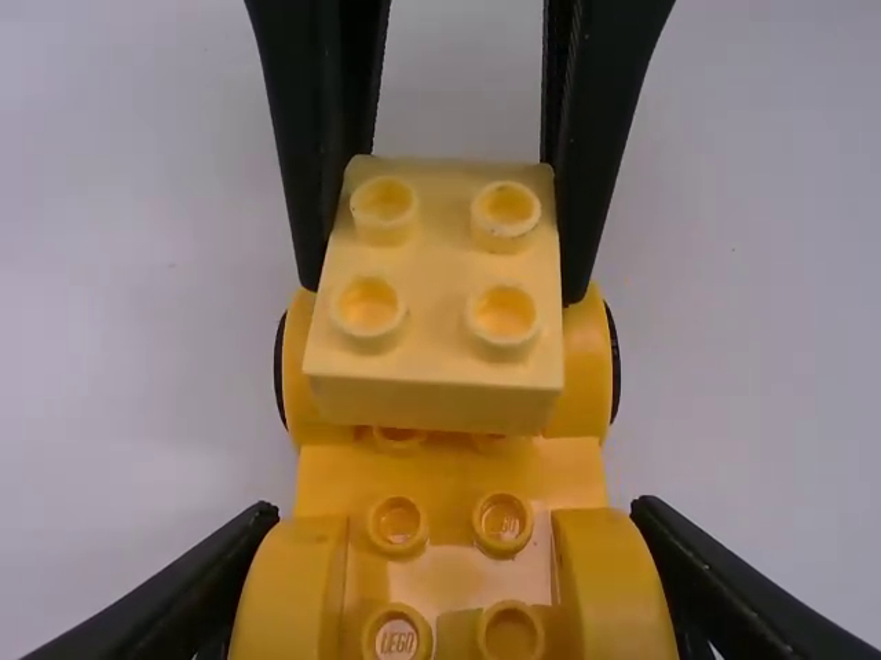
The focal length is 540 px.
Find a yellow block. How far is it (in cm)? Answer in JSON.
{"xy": [435, 333], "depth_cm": 6.8}
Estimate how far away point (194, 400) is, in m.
0.120
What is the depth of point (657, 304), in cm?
13.1
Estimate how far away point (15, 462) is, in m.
0.113
